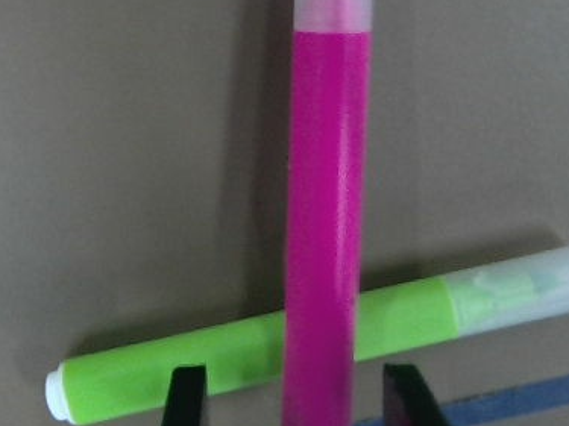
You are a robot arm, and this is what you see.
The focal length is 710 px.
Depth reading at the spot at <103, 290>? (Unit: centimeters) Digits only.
17.1
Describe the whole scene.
A bright pink marker runs vertically through the view, crossing in front of a lime green marker that lies at a slant. Two dark gripper fingertips show at the bottom edge, and part of a blue strip is visible at the lower right. The background is a plain grey-brown surface.
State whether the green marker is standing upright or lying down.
Lying down
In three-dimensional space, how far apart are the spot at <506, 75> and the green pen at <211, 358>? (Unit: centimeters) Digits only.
9.4
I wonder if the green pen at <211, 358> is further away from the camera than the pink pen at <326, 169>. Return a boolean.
true
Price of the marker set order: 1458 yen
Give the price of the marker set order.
1458 yen
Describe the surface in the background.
It is a plain, smooth, grey-brown surface.
